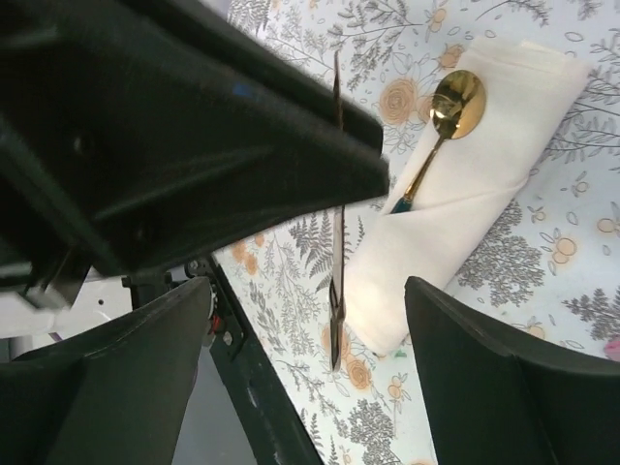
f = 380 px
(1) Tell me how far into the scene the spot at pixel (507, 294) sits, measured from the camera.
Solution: 26.3 centimeters
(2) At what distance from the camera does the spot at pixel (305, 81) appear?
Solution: 10.6 centimeters
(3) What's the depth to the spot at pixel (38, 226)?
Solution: 9.2 centimeters
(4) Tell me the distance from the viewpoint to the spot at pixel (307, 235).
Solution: 42.4 centimeters
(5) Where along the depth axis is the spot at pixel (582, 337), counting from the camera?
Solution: 22.9 centimeters
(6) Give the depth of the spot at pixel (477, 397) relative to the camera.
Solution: 8.5 centimeters
